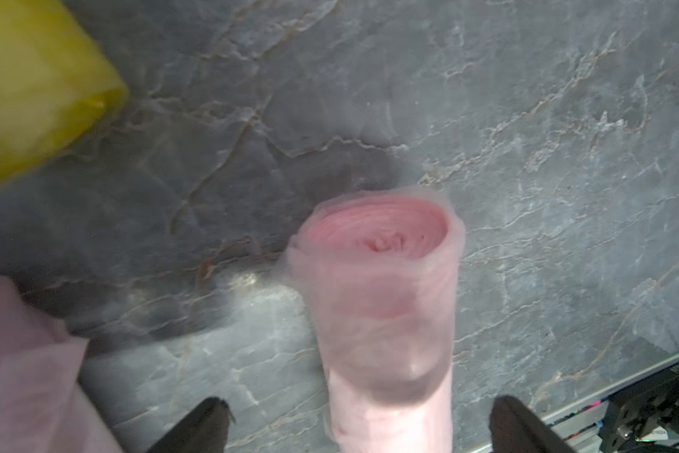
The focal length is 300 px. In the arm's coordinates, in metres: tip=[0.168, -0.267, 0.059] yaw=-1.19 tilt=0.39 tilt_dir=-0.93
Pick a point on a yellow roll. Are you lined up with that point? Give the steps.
Yellow roll: at (19, 81)
Spot straight below the gripper: (348, 401)
Offset right in the image ≈ -0.057 m
Offset up in the image ≈ 0.087 m
Image right, in the arm's axes = (cos(yaw), sin(yaw)) = (cos(-1.19), sin(-1.19)) = (0.372, -0.928)
Image up, in the arm's axes = (-sin(yaw), cos(yaw)) = (0.928, 0.372)
Move = offset right × image right + offset up × image up = -0.057 × (0.372, -0.928) + 0.087 × (0.928, 0.372) = (0.060, 0.085) m
Goal = tip + move = (0.168, -0.267) + (0.060, 0.085) = (0.228, -0.182) m
Distance to move = √(0.060² + 0.085²) = 0.104 m
Lined up (within 0.02 m)? 0.104 ≥ 0.02, so no
